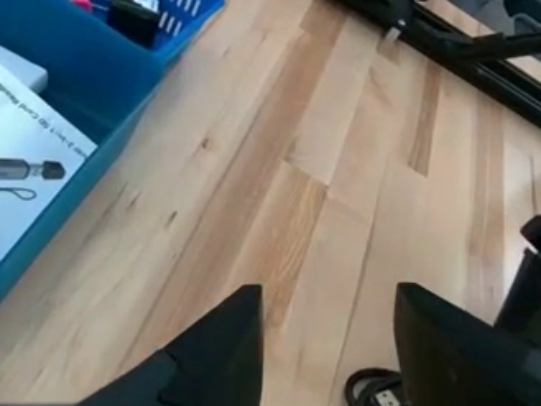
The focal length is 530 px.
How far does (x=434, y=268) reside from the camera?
0.431 m

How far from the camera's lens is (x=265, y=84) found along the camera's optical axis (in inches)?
18.93

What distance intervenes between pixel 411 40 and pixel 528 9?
6.144 ft

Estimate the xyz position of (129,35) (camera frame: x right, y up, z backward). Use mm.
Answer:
(-111, 132, -424)

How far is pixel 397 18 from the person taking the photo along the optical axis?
0.624 meters

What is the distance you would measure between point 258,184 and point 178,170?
0.062m

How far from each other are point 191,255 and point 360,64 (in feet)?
1.070

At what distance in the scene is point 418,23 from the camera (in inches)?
24.90

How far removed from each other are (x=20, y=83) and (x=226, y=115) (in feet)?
0.505

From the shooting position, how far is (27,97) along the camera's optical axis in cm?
32.0

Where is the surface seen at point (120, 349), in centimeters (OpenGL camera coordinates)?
(-8.1, -8.0, -29.0)

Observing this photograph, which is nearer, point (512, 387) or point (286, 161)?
point (512, 387)

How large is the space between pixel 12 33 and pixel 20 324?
0.636 ft

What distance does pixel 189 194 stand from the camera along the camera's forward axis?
372 millimetres

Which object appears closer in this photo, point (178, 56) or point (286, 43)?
point (178, 56)

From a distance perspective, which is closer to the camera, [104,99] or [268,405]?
[268,405]

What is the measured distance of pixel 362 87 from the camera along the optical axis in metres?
0.544

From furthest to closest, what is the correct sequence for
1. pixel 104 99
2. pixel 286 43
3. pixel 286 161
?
pixel 286 43, pixel 286 161, pixel 104 99

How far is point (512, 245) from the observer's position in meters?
0.495

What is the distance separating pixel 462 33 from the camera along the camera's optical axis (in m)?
0.687

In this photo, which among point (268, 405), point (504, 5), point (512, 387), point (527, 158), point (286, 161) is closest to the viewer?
point (512, 387)

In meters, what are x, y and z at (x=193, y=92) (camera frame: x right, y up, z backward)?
(-0.062, 0.089, -0.435)

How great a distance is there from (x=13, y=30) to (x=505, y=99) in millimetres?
555
